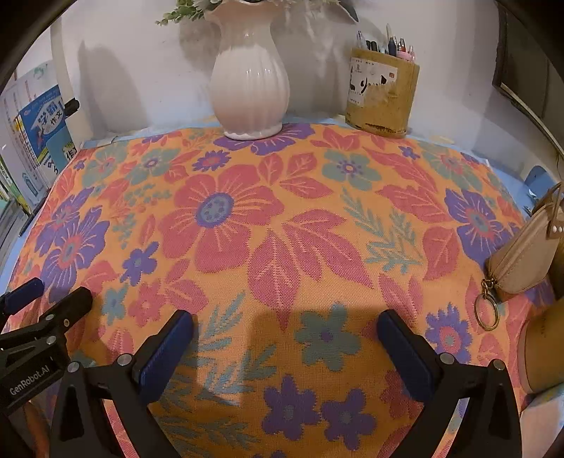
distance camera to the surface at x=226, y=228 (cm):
14.8
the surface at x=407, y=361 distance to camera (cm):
7.0
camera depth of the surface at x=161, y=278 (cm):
12.4
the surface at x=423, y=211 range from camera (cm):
15.8
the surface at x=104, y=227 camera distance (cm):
15.2
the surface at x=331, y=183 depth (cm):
17.7
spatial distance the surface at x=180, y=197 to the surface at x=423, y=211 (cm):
21.2
